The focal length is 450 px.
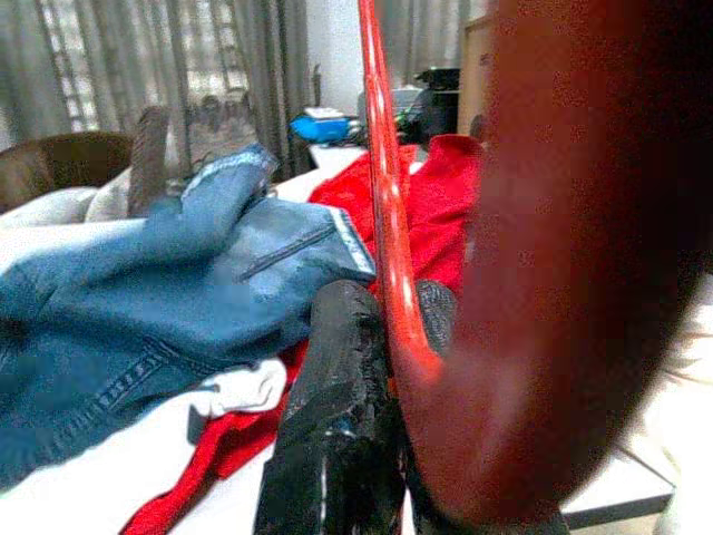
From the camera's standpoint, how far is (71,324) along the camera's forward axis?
0.26 meters

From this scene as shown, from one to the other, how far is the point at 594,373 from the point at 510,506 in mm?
20

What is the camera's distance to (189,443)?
27.1cm

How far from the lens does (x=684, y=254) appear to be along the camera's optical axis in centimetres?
5.5

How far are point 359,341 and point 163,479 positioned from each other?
24.3cm

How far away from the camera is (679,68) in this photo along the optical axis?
5.3 cm

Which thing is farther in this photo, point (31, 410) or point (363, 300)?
point (31, 410)

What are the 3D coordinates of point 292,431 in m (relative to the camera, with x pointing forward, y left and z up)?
(0.062, 0.009, -0.023)

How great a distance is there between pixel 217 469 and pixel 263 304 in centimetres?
10.7

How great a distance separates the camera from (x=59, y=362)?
0.866 feet

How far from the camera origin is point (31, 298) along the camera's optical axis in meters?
0.25

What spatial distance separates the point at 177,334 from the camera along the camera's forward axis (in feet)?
0.90

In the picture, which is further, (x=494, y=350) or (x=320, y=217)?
(x=320, y=217)

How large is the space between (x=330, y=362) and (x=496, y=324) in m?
0.03

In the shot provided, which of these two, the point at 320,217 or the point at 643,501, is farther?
the point at 320,217

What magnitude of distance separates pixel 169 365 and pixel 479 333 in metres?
0.26

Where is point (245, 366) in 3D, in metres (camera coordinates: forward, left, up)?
(0.294, 0.074, -0.064)

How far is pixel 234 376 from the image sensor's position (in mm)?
285

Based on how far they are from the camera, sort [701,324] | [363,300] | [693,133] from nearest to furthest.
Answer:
[693,133], [363,300], [701,324]

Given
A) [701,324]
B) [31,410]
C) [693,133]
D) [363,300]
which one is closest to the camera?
[693,133]

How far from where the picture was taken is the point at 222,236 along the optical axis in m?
0.34

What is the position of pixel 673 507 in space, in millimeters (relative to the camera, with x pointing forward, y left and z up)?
(280, -196, -148)
